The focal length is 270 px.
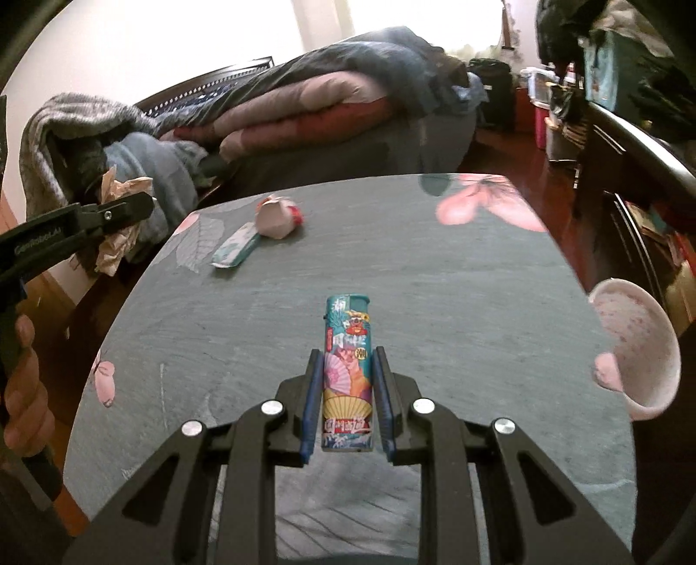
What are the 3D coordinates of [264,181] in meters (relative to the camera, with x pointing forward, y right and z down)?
(0.712, -0.247, -0.313)

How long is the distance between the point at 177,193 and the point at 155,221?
0.380 feet

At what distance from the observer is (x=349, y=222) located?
0.992 ft

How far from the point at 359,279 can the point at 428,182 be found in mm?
199

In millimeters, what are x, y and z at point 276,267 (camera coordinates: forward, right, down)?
(272, -75, -22)

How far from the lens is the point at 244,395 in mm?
178

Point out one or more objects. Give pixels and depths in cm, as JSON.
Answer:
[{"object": "wrapper", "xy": [237, 248], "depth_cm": 29.0}, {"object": "lighter", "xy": [348, 374], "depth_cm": 10.7}]

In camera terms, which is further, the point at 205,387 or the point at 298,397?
the point at 205,387

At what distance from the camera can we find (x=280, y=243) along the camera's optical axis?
301mm

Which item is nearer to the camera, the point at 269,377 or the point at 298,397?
the point at 298,397

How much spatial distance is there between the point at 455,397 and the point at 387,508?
81mm

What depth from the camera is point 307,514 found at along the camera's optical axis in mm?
115

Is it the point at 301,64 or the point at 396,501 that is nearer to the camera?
the point at 396,501

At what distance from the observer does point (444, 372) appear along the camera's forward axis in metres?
0.164

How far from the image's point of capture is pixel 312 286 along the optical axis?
0.796 ft

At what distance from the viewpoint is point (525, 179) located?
1302 millimetres

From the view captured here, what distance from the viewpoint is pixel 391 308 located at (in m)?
0.209

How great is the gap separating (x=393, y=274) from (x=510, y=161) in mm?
1886
